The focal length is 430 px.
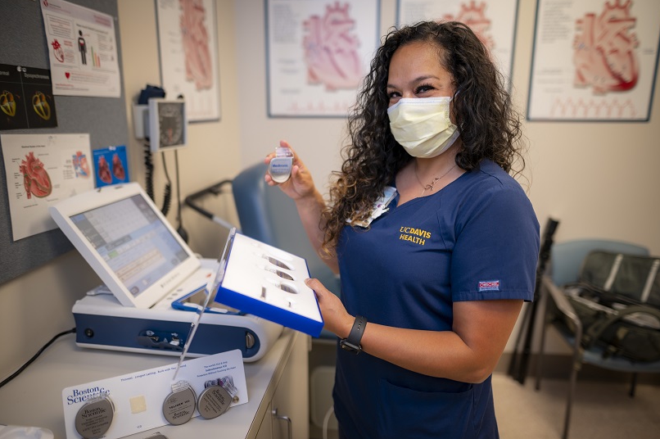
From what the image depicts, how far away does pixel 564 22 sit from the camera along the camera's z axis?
7.27 feet

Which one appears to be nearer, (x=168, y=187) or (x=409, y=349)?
(x=409, y=349)

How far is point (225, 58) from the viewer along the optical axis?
7.63 feet

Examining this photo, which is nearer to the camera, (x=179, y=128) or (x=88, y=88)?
(x=88, y=88)

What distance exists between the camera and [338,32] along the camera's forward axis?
7.79 feet

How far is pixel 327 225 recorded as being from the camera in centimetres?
118

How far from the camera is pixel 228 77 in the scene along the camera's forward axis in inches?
93.7

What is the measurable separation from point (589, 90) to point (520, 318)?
52.0 inches

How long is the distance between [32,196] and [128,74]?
579 mm

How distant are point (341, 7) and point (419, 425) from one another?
2119 mm

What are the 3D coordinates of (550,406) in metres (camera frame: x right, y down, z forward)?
(1.19, 1.01, 2.32)

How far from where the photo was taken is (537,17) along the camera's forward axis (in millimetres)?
2230

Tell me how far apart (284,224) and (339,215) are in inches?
31.5

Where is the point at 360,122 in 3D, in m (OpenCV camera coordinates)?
(0.09, -0.29, 1.30)

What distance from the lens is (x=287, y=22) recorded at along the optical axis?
2397 millimetres

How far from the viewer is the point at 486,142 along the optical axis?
99 centimetres

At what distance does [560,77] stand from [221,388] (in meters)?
2.29

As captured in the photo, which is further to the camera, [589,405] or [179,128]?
[589,405]

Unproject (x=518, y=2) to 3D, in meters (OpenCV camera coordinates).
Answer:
(0.98, -1.12, 2.23)

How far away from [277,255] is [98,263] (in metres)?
0.42

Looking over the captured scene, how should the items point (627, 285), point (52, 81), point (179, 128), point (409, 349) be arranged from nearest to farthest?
point (409, 349), point (52, 81), point (179, 128), point (627, 285)

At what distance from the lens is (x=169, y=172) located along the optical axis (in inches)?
66.7

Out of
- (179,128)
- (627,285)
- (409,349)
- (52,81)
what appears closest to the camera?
(409,349)
